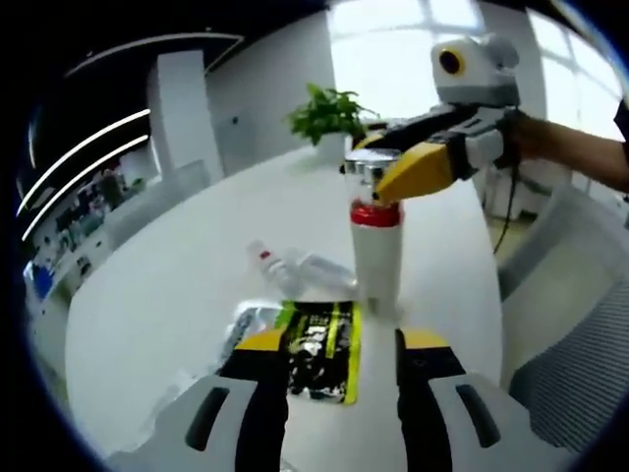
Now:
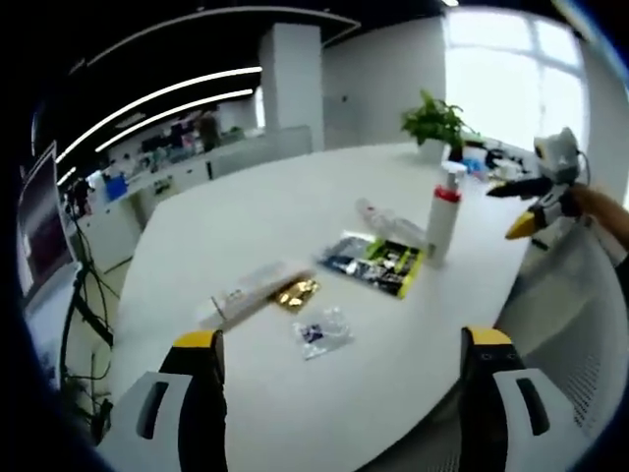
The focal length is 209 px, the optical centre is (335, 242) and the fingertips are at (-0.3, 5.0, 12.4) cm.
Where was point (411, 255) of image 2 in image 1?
[343, 316]
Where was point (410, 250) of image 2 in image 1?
[338, 307]
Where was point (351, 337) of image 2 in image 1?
out of view
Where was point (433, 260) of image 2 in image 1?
[380, 314]
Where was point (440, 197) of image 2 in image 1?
[367, 222]
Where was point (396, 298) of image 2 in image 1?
[344, 406]
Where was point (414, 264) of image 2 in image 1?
[352, 332]
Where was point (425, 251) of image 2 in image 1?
[362, 302]
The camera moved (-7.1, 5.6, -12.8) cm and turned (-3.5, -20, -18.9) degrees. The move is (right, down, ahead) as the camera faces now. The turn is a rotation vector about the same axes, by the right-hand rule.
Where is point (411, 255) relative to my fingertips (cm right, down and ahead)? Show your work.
In image 1: (343, 316)
Lens distortion: small
With the camera's turn undone = (343, 316) rotated by (3.5, 20, 18.9) degrees = (394, 317)
Shift in y = 317 - 255 = 62 px
Pixels from centre = 317 - 242 = 75 px
Depth = (focal length * move down - pixels from centre * move ahead) / shift = (209 * 5.6 - 75 * (-12.8)) / 62 = (1170.4 - (-960)) / 62 = 2130.4 / 62 = 34.4 cm
Right of the camera: about 13.2 cm
Down from the camera: about 2.2 cm
Offset = (right, down, depth) - fingertips = (13.2, 2.2, 34.4) - (-0.3, 5.0, 12.4) = (13.5, -2.8, 22.0) cm
Is that point where the fingertips would close? no
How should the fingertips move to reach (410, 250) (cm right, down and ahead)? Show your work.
In image 1: (338, 307)
Lens distortion: small
With the camera's turn undone = (338, 307) rotated by (3.5, 20, 18.9) degrees = (392, 306)
Shift in y = 306 - 250 = 56 px
Pixels from centre = 306 - 242 = 64 px
Depth = (focal length * move down - pixels from centre * move ahead) / shift = (209 * 5.6 - 64 * (-12.8)) / 56 = (1170.4 - (-819.2)) / 56 = 1989.6 / 56 = 35.5 cm
Right of the camera: about 13.4 cm
Down from the camera: about 1.4 cm
Offset = (right, down, depth) - fingertips = (13.4, 1.4, 35.5) - (-0.3, 5.0, 12.4) = (13.7, -3.6, 23.1) cm
Is that point where the fingertips would close? no
